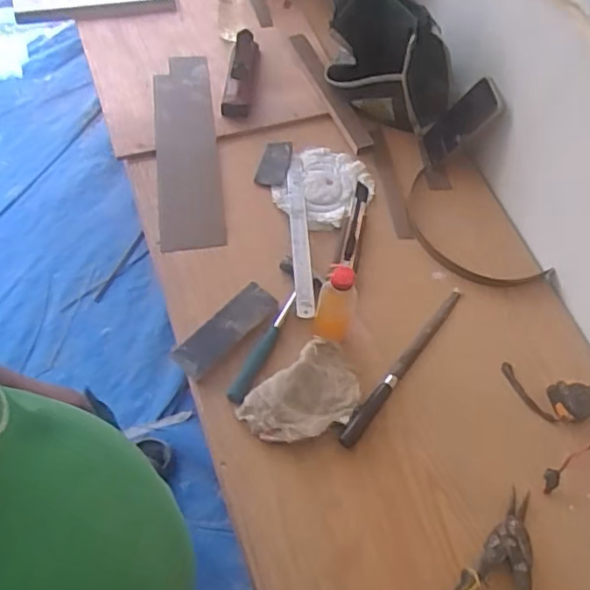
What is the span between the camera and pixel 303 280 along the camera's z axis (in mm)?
988

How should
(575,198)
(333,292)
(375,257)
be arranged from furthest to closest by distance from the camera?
(375,257) > (575,198) > (333,292)

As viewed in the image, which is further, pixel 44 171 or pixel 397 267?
pixel 44 171

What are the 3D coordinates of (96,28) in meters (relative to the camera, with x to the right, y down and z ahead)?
(-0.403, -0.542, 1.266)

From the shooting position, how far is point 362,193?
111.6cm

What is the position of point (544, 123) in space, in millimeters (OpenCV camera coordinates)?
(392, -269, 978)

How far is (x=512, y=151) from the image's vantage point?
41.86 inches

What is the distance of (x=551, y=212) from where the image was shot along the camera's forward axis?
1.003m

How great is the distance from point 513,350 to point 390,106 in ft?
1.676

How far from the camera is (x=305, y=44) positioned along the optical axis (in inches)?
49.46

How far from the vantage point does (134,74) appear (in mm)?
1202

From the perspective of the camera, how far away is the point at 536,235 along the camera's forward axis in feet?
3.409

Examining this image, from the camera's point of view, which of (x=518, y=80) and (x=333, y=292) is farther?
(x=518, y=80)

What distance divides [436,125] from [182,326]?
0.619 m

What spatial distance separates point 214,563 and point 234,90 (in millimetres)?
983

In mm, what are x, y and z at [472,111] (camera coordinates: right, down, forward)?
(320, -331, 1122)

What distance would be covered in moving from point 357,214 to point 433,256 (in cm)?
14.9

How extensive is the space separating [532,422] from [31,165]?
165.2 centimetres

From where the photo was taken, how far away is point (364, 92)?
3.755 feet

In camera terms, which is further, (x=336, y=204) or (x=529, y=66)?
(x=336, y=204)

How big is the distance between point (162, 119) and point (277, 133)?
0.728 ft

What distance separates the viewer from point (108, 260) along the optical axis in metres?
1.756

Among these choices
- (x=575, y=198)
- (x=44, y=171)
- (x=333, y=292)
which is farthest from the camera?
(x=44, y=171)
